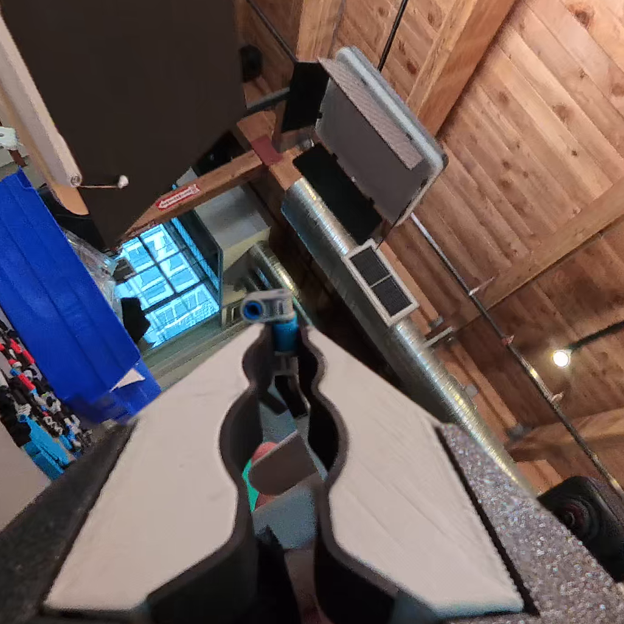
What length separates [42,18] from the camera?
1.294 feet

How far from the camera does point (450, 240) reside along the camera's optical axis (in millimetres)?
4199

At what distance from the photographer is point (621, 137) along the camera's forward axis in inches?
108.43

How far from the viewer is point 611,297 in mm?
3205

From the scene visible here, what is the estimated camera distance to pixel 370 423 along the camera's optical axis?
0.093 metres

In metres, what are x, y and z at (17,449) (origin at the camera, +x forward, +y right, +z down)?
(0.303, -0.193, 0.092)

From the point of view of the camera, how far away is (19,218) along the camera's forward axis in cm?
57.4

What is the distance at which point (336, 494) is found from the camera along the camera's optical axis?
7.6 cm

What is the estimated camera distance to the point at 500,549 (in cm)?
6.8

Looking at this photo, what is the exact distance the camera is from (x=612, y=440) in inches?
129.58

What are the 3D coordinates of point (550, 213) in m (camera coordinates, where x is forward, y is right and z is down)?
(3.295, 1.514, -0.580)
